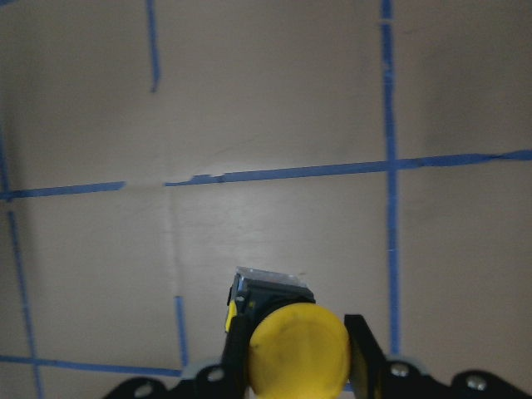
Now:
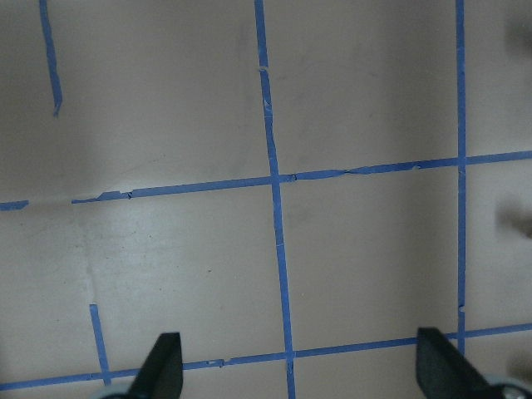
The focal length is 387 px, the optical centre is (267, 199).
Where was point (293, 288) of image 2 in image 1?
[409, 307]
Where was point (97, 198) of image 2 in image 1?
[189, 181]
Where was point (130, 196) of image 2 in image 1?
[221, 180]
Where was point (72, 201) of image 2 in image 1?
[165, 184]
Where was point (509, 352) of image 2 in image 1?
out of view
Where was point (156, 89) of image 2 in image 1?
[254, 58]
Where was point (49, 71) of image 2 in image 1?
[148, 45]
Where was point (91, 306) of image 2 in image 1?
[176, 298]
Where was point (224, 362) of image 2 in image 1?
hidden
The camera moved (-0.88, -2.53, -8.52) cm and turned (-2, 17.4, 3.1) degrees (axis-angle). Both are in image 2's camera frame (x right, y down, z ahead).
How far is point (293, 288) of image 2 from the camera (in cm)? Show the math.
In image 1: (409, 307)
Lens distortion: small
Corrected for the turn = (409, 307) rotated by (2, -17.4, -3.1) degrees = (290, 282)
Shift in y = 282 - 288 = -6 px, too small to triangulate
Depth: about 50.9 cm
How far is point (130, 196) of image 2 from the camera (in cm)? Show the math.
In image 1: (221, 180)
Lens distortion: small
Corrected for the turn = (221, 180) rotated by (2, -17.4, -3.1) degrees = (92, 170)
Shift in x = 92 - 130 = -38 px
Pixels from centre = 92 - 267 = -175 px
Depth = (focal length * move right - pixels from centre * move ahead) / shift = (387 * (-0.88) - (-175) * (-8.52)) / (-38) = (-340.56 - 1491) / (-38) = -1831.56 / (-38) = 48.2 cm
